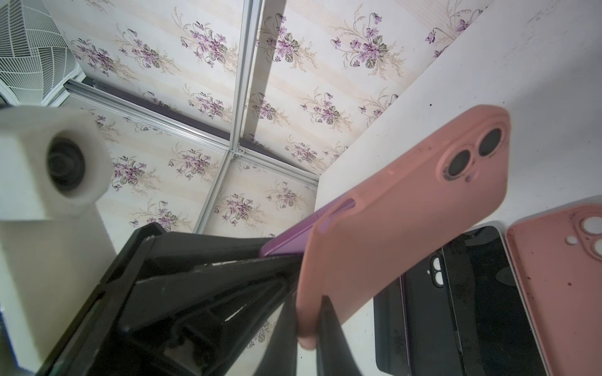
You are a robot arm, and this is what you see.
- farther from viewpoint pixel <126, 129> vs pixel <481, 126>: Pixel <126, 129>.
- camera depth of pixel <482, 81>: 31.9 cm.
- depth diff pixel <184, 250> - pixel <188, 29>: -45.7 cm.
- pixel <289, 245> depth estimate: 11.0 cm.
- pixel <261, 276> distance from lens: 10.4 cm.
